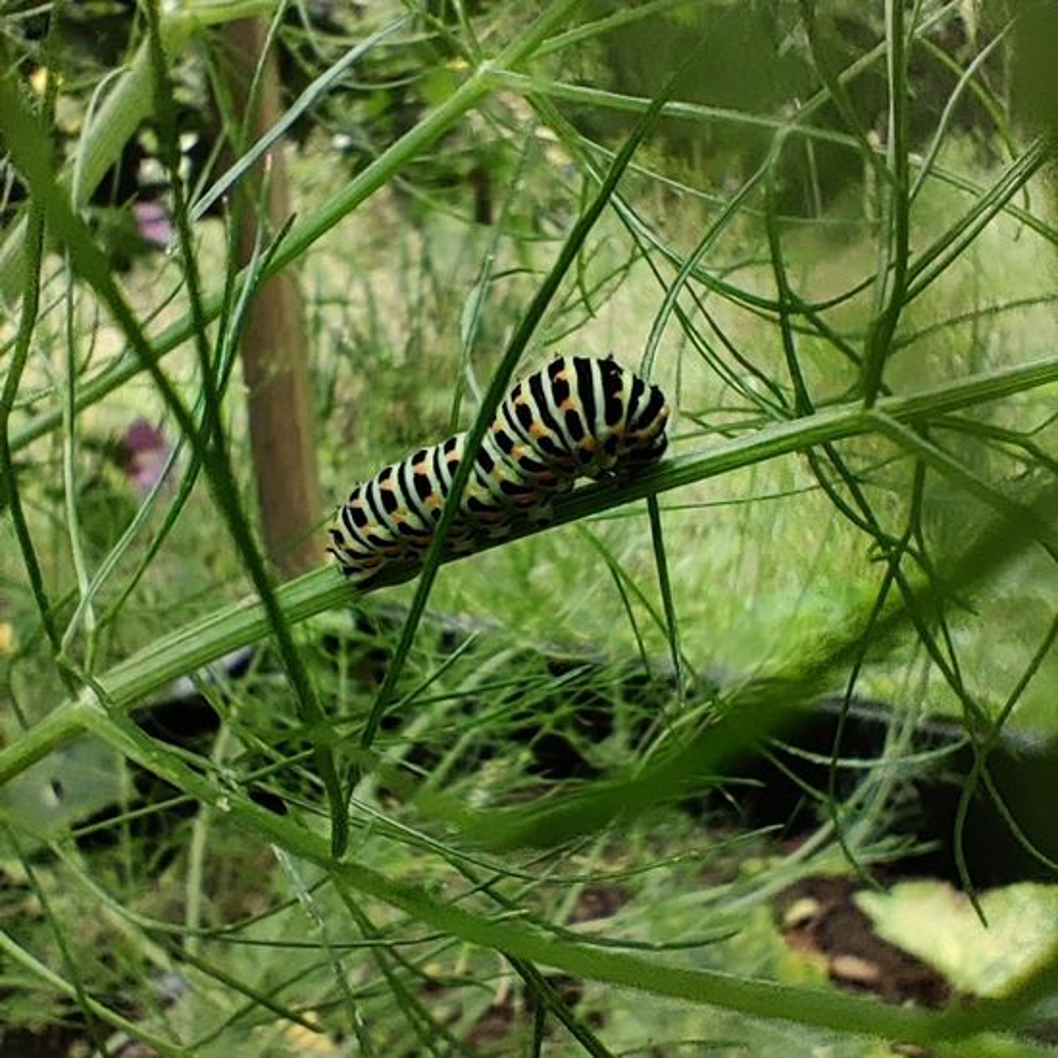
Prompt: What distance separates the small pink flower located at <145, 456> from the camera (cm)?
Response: Somewhere near 142.0 cm.

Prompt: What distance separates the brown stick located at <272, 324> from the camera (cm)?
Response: Somewhere near 120.8 cm.

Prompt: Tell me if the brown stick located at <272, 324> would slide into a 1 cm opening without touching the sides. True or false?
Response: False.

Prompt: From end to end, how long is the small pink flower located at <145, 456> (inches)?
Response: I make the small pink flower located at <145, 456> about 1.9 in.

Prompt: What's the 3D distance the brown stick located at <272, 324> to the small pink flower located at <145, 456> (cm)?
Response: They're about 24.9 cm apart.

